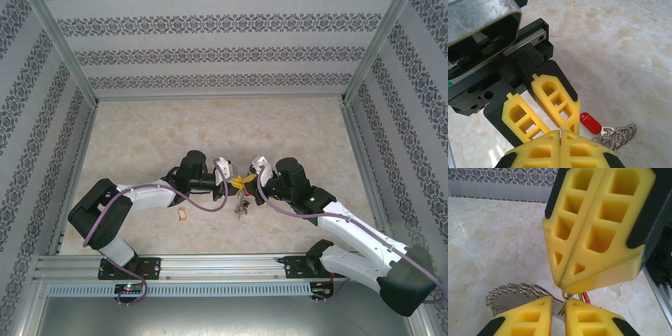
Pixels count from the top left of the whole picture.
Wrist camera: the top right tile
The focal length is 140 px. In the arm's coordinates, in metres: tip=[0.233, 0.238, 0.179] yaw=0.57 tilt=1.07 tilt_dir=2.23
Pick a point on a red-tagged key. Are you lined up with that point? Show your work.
Red-tagged key: pixel (590, 121)
Where the gripper would land if lowered vertically: (576, 163)
Gap right in the picture: about 0.030 m
Gap up in the picture: about 0.063 m
Picture right, in the arm's axes = (cos(yaw), sin(yaw)) = (cos(0.57), sin(0.57)) = (0.842, 0.540)
Picture up, in the arm's axes = (-sin(yaw), cos(yaw)) = (-0.540, 0.842)
Move = gap right * picture right + gap up * picture up = 0.030 * (0.842, 0.540) + 0.063 * (-0.540, 0.842) = (-0.009, 0.069) m
Goal = tip + move = (0.233, 0.238) + (-0.009, 0.069) = (0.224, 0.307) m
Length of the move = sqrt((-0.009)^2 + 0.069^2) = 0.070 m
Lined up (within 0.02 m)? 0.070 >= 0.02, so no
